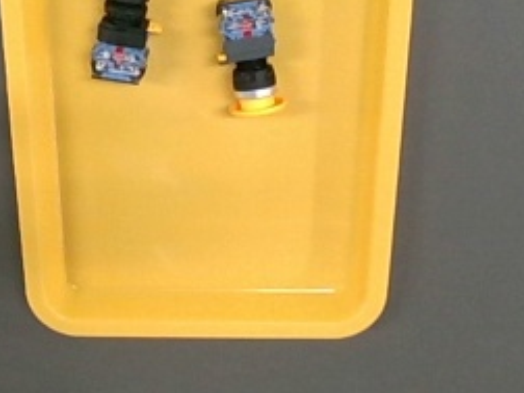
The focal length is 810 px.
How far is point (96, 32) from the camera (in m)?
0.56
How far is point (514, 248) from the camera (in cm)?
60.3
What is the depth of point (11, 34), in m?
0.53
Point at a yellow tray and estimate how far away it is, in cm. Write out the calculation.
Pixel: (177, 217)
Opposite edges: (9, 101), (402, 101)
Span in pixels = 402 − 9 = 393 px
Physical span ≈ 26.6 cm
Distance = focal length × physical span / span in pixels = 810 × 26.6 / 393 = 54.8 cm
